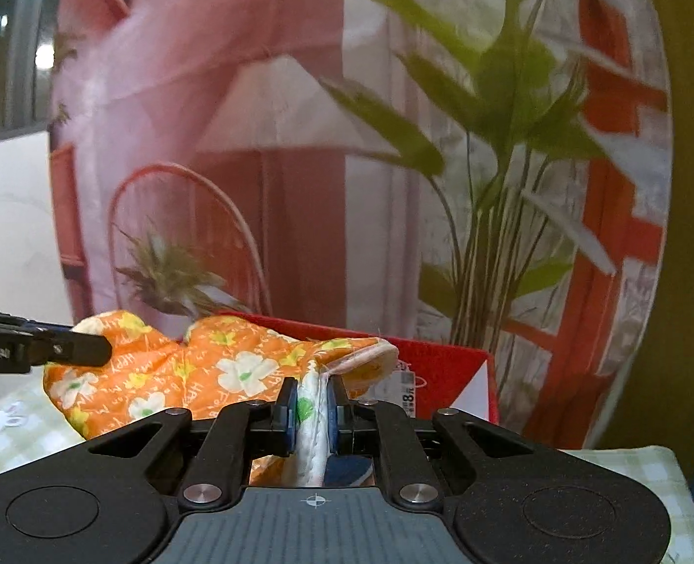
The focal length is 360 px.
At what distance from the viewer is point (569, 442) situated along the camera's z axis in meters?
0.42

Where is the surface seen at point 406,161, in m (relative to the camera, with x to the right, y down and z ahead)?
(0.071, -0.140, 0.412)

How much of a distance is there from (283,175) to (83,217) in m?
0.57

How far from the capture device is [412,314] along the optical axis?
482 mm

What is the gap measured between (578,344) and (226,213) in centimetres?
50.3

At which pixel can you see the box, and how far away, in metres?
(447,368), 0.356 metres

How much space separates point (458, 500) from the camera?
5.4cm

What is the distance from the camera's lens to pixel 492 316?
0.44 m

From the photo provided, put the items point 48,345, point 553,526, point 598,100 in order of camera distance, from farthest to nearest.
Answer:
point 598,100 > point 48,345 > point 553,526

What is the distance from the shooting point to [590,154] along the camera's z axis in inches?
12.92

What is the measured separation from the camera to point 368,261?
1.541 ft

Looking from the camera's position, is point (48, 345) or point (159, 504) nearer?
point (159, 504)

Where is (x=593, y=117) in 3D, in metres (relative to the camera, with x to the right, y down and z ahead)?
(0.278, -0.183, 0.311)

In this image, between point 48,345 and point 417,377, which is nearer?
point 48,345

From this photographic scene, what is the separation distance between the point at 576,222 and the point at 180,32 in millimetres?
633

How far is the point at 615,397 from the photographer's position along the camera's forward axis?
0.38 metres

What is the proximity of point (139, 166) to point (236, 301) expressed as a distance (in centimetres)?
31.1

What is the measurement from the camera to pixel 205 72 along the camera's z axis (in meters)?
0.46
